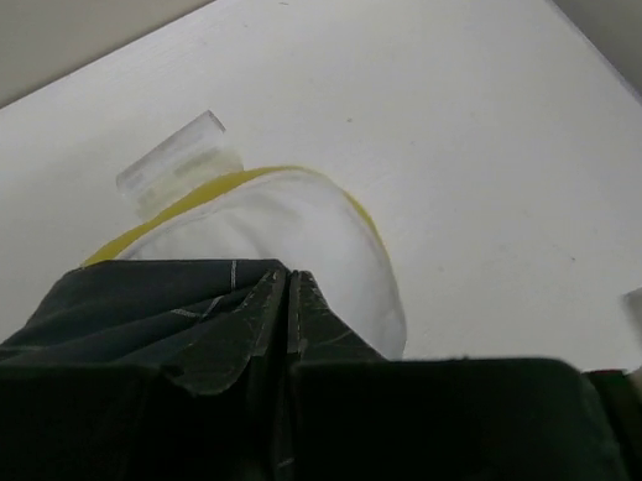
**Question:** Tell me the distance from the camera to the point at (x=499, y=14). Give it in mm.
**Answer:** Approximately 499 millimeters.

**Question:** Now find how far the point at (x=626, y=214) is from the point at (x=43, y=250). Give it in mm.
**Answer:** Approximately 510 millimeters.

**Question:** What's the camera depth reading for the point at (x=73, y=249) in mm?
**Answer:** Approximately 367 millimeters.

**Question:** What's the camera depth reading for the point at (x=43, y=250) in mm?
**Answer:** Approximately 363 millimeters.

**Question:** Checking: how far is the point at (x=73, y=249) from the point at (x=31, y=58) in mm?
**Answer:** Approximately 157 millimeters.

